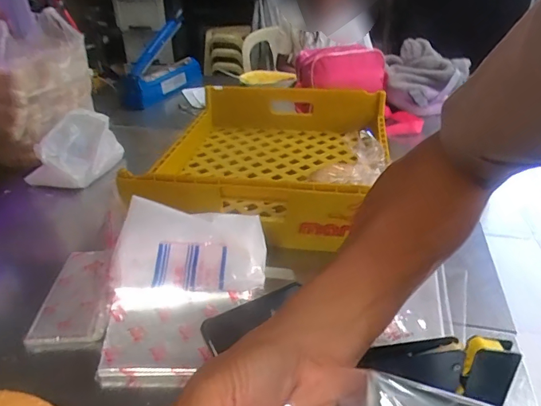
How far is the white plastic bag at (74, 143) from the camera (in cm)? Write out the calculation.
Opposite edges: (34, 148), (124, 148)
Physical size ≈ 20.7 cm
Size in the image = 124 − 34 = 90 px
Focal length ≈ 430 px
Depth = focal length × physical size / size in the image = 430 × 20.7 / 90 = 98.9 cm
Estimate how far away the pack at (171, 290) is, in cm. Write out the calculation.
Opposite edges: (140, 196), (140, 387)
Physical size ≈ 25.8 cm
Size in the image = 387 − 196 = 191 px
Depth = focal length × physical size / size in the image = 430 × 25.8 / 191 = 58.1 cm
